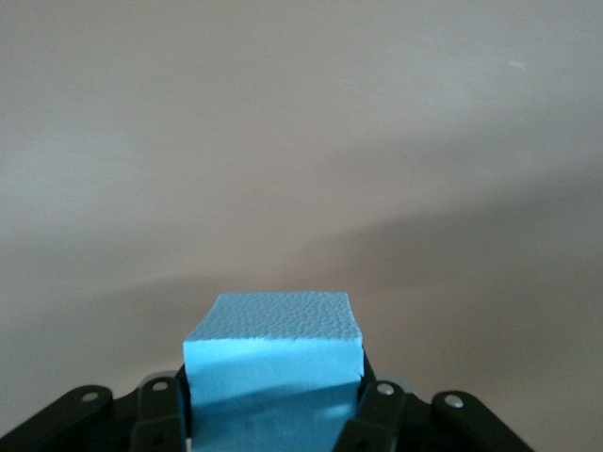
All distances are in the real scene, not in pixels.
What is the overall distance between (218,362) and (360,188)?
22.4cm

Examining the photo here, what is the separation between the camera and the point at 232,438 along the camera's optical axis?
0.405 feet

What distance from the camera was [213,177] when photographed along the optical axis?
0.302 metres

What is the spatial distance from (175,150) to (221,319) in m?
0.199

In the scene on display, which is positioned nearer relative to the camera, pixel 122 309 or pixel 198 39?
pixel 198 39

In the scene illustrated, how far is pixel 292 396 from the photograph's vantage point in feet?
0.404

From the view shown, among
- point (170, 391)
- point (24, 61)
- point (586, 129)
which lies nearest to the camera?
point (170, 391)

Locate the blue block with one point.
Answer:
(273,363)

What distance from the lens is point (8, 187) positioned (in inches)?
11.40

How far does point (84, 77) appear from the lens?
10.98 inches

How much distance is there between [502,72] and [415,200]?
0.130 meters

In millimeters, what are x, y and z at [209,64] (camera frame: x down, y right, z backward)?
(-130, -74, -285)

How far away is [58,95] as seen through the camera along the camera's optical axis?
0.280 meters

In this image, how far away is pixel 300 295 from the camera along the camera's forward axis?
173 millimetres

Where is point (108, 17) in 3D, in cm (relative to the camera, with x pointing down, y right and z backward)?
(-16.0, -14.7, -27.2)

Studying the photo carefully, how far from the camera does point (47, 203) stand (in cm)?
29.5

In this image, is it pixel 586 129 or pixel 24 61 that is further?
pixel 586 129

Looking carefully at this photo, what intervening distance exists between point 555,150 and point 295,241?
0.248 metres
